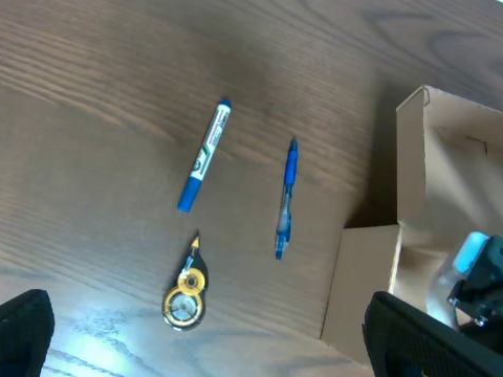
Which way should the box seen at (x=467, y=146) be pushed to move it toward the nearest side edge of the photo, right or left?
right
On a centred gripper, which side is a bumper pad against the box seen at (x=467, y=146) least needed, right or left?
left
